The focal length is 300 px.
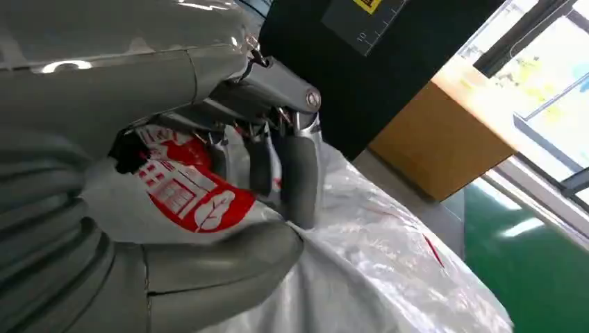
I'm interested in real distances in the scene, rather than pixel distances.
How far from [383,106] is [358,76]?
0.103 ft

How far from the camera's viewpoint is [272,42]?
0.816ft

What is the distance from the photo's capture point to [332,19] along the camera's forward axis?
220 millimetres

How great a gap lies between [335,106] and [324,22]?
66mm

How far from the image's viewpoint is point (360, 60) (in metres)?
0.227

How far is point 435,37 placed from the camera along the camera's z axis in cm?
20.0

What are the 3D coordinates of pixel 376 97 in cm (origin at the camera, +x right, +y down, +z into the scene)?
(6.1, -5.6, 23.7)

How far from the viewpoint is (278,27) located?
240 millimetres

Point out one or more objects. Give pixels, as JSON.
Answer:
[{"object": "parcel", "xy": [389, 271]}]

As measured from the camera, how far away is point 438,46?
20.3cm

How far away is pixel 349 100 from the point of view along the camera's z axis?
0.811 feet

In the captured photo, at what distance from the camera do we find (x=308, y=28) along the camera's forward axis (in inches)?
9.08

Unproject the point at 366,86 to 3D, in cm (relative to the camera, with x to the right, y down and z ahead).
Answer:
(5.3, -6.5, 23.6)
